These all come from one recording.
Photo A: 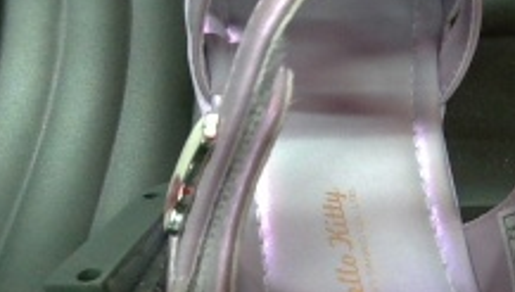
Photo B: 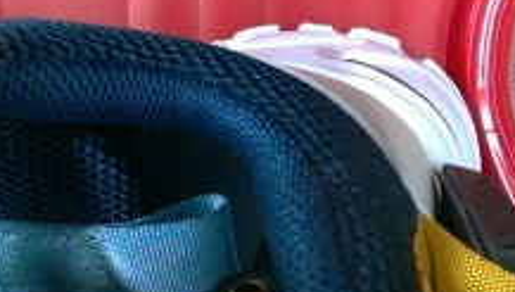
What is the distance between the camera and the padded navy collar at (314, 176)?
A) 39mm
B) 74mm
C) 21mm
B
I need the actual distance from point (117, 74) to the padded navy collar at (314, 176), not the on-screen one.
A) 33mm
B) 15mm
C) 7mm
A
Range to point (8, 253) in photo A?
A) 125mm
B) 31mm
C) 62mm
A
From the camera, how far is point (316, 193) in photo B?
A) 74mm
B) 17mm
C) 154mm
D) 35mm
A
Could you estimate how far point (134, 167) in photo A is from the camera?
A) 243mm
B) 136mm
B
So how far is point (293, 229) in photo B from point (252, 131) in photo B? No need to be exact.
16mm
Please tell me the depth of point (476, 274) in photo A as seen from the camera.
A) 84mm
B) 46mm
A
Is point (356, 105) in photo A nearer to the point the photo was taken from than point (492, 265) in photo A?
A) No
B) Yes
A
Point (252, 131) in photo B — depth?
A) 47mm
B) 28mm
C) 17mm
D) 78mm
D
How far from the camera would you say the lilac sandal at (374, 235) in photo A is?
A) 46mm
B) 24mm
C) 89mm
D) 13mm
C
